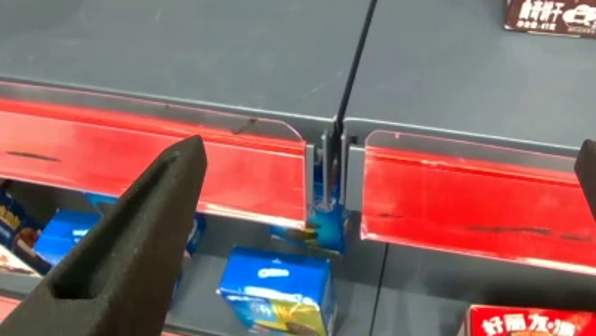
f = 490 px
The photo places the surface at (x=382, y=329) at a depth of 55.0 cm.
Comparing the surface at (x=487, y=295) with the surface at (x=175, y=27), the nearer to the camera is the surface at (x=175, y=27).
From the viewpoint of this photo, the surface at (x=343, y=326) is 55.8 cm away.
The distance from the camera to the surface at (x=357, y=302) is 57.0 cm.
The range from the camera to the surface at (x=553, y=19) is 19.0 cm.
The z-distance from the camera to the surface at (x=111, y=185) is 23.1 cm.
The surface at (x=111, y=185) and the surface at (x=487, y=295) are 46.2 cm apart.
